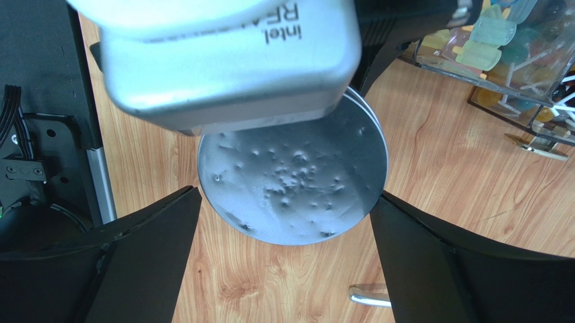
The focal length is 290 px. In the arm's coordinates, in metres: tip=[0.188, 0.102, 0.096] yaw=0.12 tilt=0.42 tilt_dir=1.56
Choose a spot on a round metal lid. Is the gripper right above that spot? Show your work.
Round metal lid: at (294, 175)
Where the gripper would land: (282, 194)
Offset right in the picture ≈ 0.004 m
Offset up in the picture ≈ 0.020 m
Picture right, in the arm's axes = (cos(yaw), sin(yaw)) = (cos(0.12), sin(0.12)) = (0.993, 0.120)
Picture up, in the arm's axes = (-sin(yaw), cos(yaw)) = (-0.120, 0.993)
Move = offset right * picture right + offset up * picture up = 0.004 * (0.993, 0.120) + 0.020 * (-0.120, 0.993) = (0.002, 0.020) m
New position = tip + move = (0.188, 0.102) + (0.002, 0.020) = (0.190, 0.122) m
Length of the move = sqrt(0.002^2 + 0.020^2) = 0.02010 m
Lined up (within 0.02 m)? 0.02010 >= 0.02, so no
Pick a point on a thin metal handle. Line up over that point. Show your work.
Thin metal handle: at (364, 297)
Where the gripper would land: (282, 194)
Offset right in the picture ≈ 0.088 m
Offset up in the picture ≈ -0.191 m
Picture right, in the arm's axes = (cos(yaw), sin(yaw)) = (cos(0.12), sin(0.12)) = (0.993, 0.120)
Picture up, in the arm's axes = (-sin(yaw), cos(yaw)) = (-0.120, 0.993)
Move = offset right * picture right + offset up * picture up = 0.088 * (0.993, 0.120) + (-0.191) * (-0.120, 0.993) = (0.110, -0.179) m
New position = tip + move = (0.188, 0.102) + (0.110, -0.179) = (0.298, -0.077) m
Length of the move = sqrt(0.110^2 + (-0.179)^2) = 0.210 m
Lined up before moving (within 0.02 m)? 0.210 >= 0.02, so no
